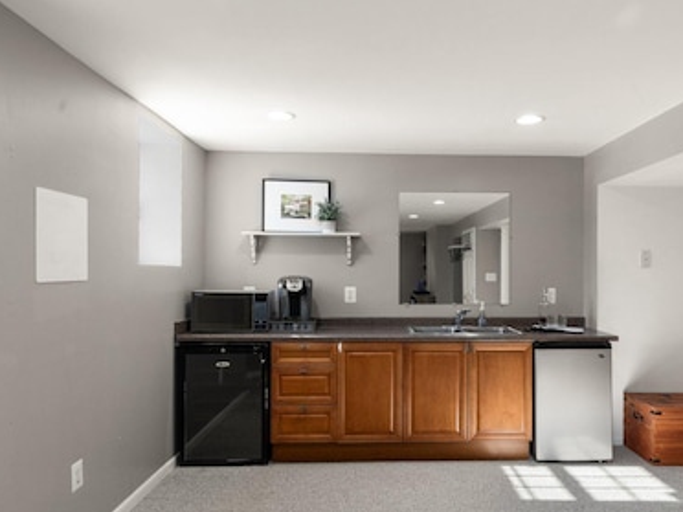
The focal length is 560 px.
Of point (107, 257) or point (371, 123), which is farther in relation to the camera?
point (371, 123)

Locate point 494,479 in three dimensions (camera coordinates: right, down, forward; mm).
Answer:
(987, 1433, 3516)

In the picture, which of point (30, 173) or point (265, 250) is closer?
point (30, 173)

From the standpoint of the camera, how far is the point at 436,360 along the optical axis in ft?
12.8

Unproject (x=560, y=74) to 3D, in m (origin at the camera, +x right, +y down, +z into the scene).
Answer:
(1.05, -0.87, 2.59)

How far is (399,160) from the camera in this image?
180 inches

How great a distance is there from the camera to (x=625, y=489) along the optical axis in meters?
3.29

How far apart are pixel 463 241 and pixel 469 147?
79cm

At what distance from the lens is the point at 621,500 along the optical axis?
3.12 metres

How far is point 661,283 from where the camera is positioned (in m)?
4.16

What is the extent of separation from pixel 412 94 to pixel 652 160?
159 cm

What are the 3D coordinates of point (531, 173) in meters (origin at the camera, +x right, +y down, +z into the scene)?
(1.58, -0.68, 4.51)

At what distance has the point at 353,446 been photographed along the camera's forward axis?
3.96 m

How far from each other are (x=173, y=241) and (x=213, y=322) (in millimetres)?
630

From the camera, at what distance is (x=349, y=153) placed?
4569 mm

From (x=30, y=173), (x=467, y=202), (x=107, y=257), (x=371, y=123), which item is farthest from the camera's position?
(x=467, y=202)

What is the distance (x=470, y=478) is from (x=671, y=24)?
2814 millimetres

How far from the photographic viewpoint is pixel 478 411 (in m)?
3.88

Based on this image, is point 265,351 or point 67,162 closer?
point 67,162

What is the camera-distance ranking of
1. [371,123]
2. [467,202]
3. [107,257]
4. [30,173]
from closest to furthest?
1. [30,173]
2. [107,257]
3. [371,123]
4. [467,202]

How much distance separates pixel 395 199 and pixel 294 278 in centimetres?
103

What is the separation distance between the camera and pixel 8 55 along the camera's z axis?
2188mm

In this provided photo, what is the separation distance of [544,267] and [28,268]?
3.61 meters
